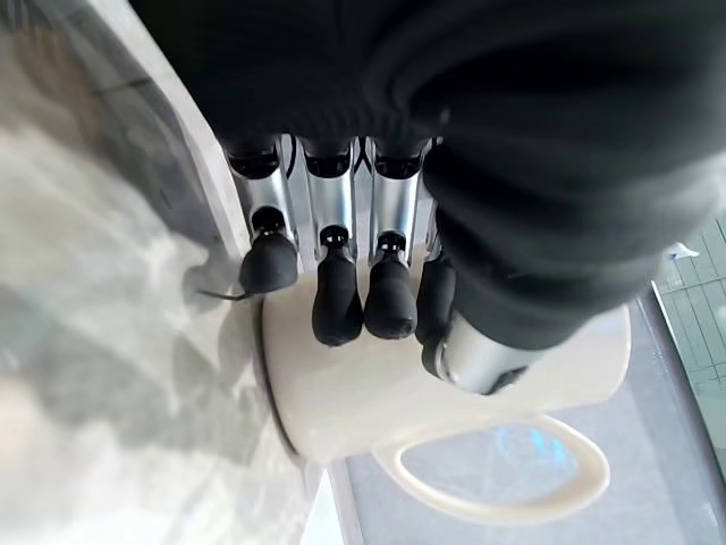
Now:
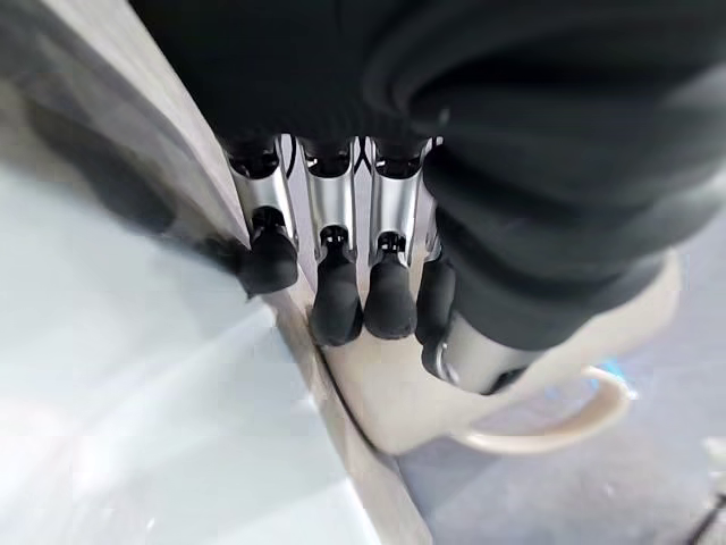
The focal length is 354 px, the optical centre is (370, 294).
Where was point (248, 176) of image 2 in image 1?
on the gripper
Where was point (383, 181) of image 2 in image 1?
on the gripper
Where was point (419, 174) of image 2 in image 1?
on the gripper
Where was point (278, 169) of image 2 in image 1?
on the gripper
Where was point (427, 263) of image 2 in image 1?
on the gripper
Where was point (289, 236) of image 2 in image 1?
on the gripper
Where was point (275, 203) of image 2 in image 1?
on the gripper
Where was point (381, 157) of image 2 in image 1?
on the gripper
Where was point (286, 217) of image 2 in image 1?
on the gripper
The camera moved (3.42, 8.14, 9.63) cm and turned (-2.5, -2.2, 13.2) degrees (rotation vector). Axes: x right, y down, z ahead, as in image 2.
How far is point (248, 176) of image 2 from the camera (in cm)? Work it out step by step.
Same point in image 1: it moves with the camera, so can't triangulate
Estimated depth: about 11.4 cm
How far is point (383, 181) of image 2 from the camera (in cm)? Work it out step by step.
Same point in image 1: it moves with the camera, so can't triangulate
Estimated depth: about 12.0 cm
